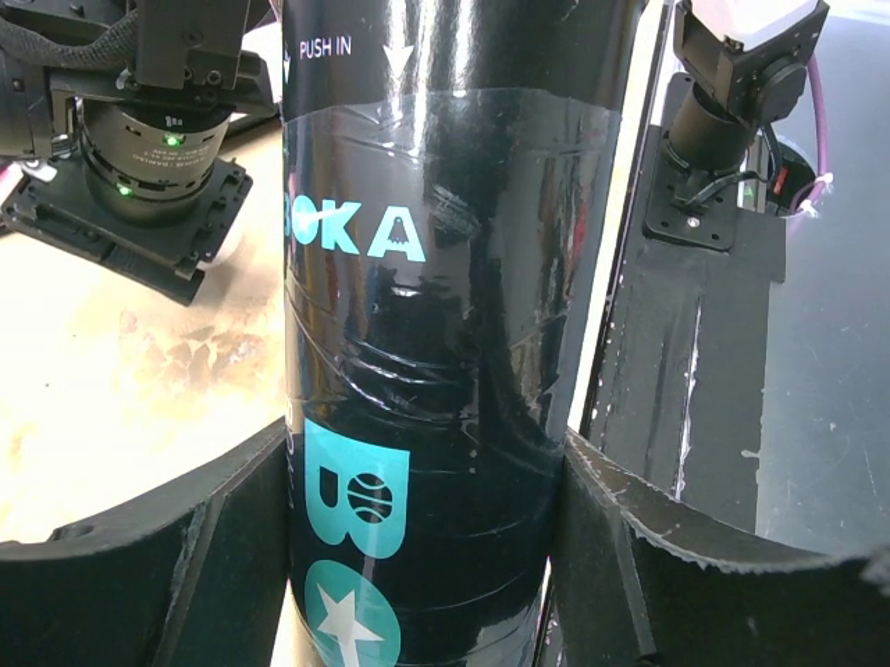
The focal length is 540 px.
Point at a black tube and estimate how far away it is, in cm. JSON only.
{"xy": [452, 128], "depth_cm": 7.7}
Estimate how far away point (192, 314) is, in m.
0.393
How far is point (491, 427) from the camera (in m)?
0.090
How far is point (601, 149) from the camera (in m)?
0.089
